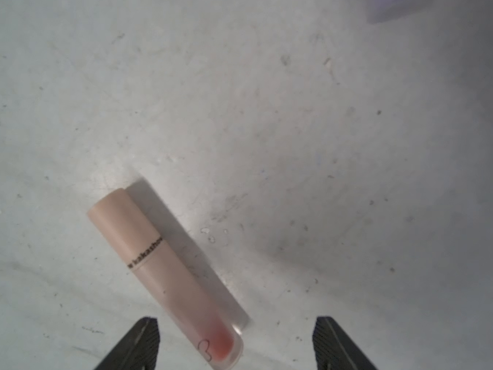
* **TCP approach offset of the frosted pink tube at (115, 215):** 2.9 cm
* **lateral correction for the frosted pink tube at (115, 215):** left
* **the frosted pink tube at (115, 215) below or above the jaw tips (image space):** above
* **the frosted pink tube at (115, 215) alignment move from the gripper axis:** 5.4 cm to the left; 3.0 cm up
